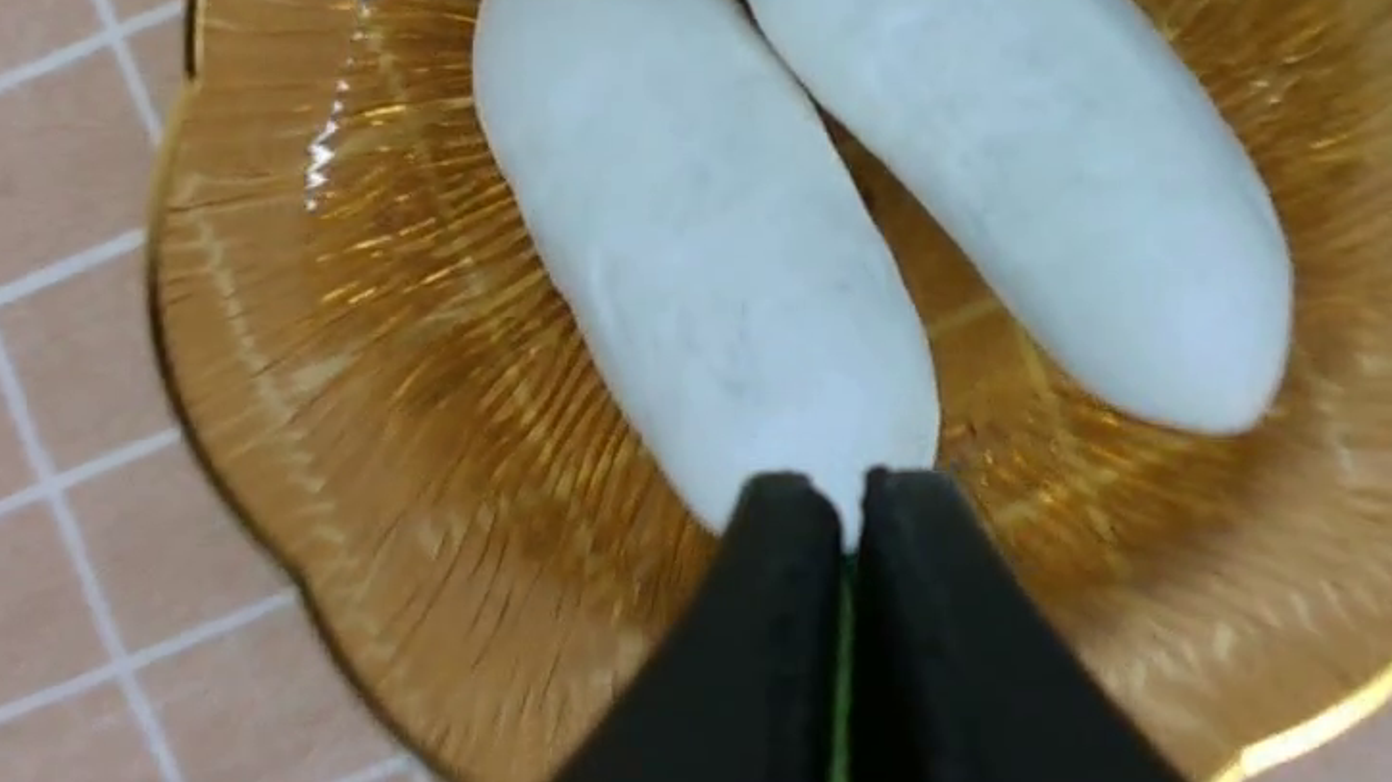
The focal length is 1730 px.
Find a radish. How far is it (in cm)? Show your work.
Pixel: (702, 189)
Opposite edges: (566, 301), (838, 158)
Size in pixels = √((838 − 566)² + (301 − 158)²) = 307 px
Physical size ≈ 5.1 cm
Depth = focal length × physical size ÷ size in pixels = 1730 × 5.1 ÷ 307 = 28.7 cm
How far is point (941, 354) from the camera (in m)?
0.324
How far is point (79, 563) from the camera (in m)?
0.342
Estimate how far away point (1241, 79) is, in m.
0.314
